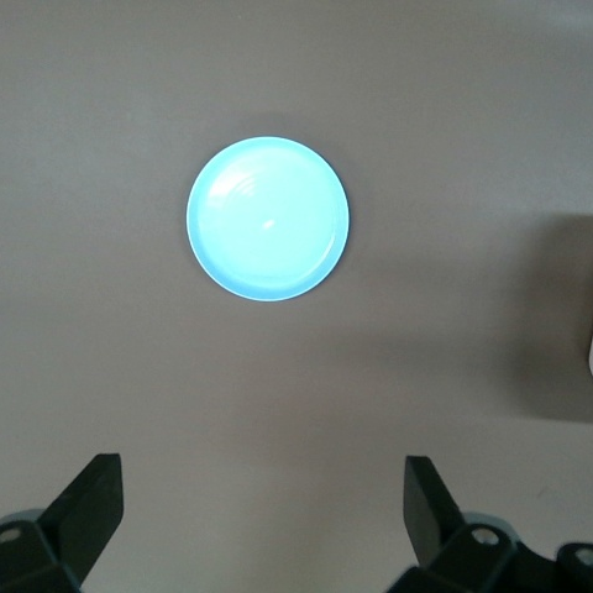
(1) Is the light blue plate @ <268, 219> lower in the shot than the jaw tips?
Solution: No.
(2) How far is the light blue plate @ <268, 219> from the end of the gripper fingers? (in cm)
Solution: It's 42.7 cm.
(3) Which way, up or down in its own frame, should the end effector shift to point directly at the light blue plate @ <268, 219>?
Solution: You'd move up.
